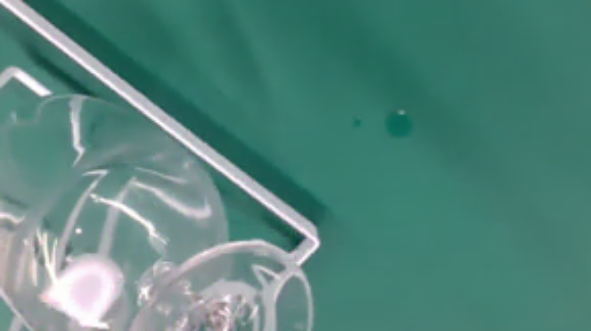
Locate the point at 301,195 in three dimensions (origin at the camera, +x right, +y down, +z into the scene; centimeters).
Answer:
(0.3, 1.5, 48.1)

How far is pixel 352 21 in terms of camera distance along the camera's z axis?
442mm

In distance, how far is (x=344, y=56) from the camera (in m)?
0.450

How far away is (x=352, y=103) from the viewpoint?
18.14 inches

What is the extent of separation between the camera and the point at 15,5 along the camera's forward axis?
42.2 cm

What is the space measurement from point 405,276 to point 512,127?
9.9cm

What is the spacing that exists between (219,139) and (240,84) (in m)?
0.031

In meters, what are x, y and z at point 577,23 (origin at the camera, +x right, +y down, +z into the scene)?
(0.135, -0.069, 0.454)

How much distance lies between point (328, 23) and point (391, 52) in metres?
0.035

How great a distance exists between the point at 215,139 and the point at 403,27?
10.8cm

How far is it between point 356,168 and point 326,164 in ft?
0.053

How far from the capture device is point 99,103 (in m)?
0.444

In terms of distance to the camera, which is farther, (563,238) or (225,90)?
(563,238)

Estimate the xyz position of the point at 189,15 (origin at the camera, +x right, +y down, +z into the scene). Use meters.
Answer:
(-0.050, -0.071, 0.433)

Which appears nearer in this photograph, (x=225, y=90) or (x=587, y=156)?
(x=225, y=90)

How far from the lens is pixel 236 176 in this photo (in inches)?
18.48

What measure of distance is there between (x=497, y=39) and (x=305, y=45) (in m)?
0.093

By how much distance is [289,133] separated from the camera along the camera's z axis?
465 millimetres

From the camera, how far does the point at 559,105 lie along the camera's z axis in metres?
0.472

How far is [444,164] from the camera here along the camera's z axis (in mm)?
481
